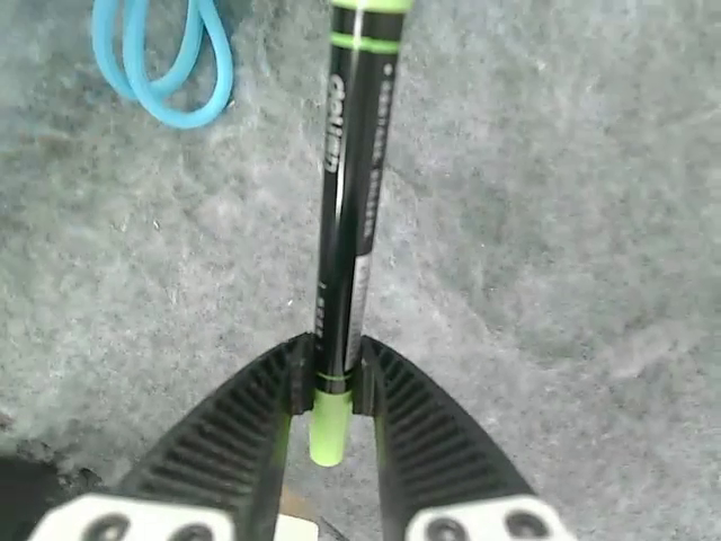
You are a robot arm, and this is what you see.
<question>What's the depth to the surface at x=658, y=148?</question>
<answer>The surface at x=658, y=148 sits about 7.8 in away.</answer>
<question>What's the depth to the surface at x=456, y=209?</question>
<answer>The surface at x=456, y=209 sits about 8.0 in away.</answer>
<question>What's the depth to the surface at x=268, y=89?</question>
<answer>The surface at x=268, y=89 sits about 7.4 in away.</answer>
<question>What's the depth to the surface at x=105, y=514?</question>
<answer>The surface at x=105, y=514 sits about 2.8 in away.</answer>
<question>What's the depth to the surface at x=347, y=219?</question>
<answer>The surface at x=347, y=219 sits about 4.0 in away.</answer>
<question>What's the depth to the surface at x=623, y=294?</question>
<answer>The surface at x=623, y=294 sits about 8.5 in away.</answer>
